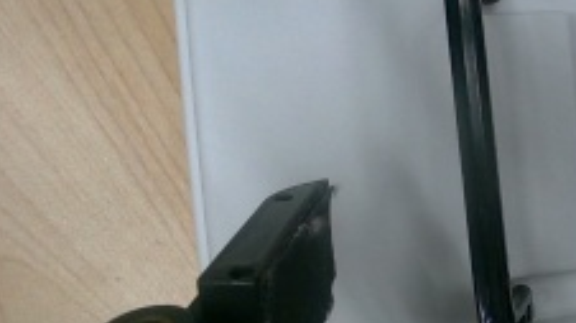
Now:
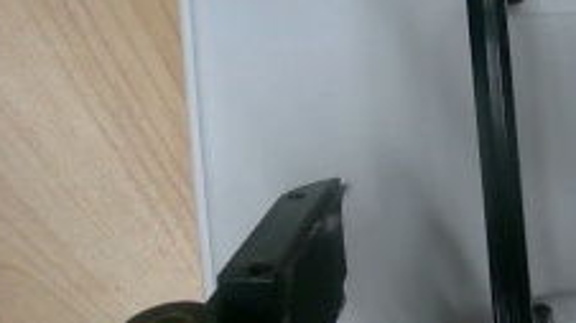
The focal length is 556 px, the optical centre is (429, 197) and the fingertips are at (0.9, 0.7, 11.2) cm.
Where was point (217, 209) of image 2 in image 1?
[213, 203]
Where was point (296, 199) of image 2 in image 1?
[283, 201]
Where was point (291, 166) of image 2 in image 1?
[282, 165]
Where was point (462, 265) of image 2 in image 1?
[445, 247]
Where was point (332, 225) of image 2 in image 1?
[318, 227]
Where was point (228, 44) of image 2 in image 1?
[222, 44]
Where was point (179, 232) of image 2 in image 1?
[176, 225]
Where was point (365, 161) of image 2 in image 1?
[354, 162]
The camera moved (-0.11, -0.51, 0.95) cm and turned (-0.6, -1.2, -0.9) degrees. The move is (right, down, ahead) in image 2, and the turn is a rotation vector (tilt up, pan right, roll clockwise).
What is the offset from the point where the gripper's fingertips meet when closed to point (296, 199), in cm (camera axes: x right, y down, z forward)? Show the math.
Match in image 1: (283, 201)
Lens distortion: small
With the camera's turn undone = (283, 201) rotated by (0.6, 1.2, 0.9) degrees = (295, 193)
Shift in y = 193 - 199 = -6 px, too small to triangulate
Estimated depth ≈ 10.0 cm
Right of the camera = (x - centre x) * depth / focal length = (296 - 429) * 10.0 / 556 = -2.4 cm
Down from the camera = (y - centre y) * depth / focal length = (199 - 197) * 10.0 / 556 = 0.0 cm
Offset = (right, down, depth) - fingertips = (-2.4, 0.0, 10.0) - (0.9, 0.7, 11.2) = (-3.3, -0.7, -1.2) cm
Between the fingers? maybe
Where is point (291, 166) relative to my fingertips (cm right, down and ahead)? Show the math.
Match in image 1: (282, 165)
Lens distortion: small
With the camera's turn undone = (282, 165) rotated by (0.6, 1.2, 0.9) degrees = (295, 157)
Shift in y = 157 - 166 = -9 px, too small to triangulate
Estimated depth ≈ 14.4 cm
Right of the camera = (x - centre x) * depth / focal length = (291 - 429) * 14.4 / 556 = -3.6 cm
Down from the camera = (y - centre y) * depth / focal length = (166 - 197) * 14.4 / 556 = -0.8 cm
Offset = (right, down, depth) - fingertips = (-3.6, -0.8, 14.4) - (0.9, 0.7, 11.2) = (-4.5, -1.5, 3.2) cm
Between the fingers? no
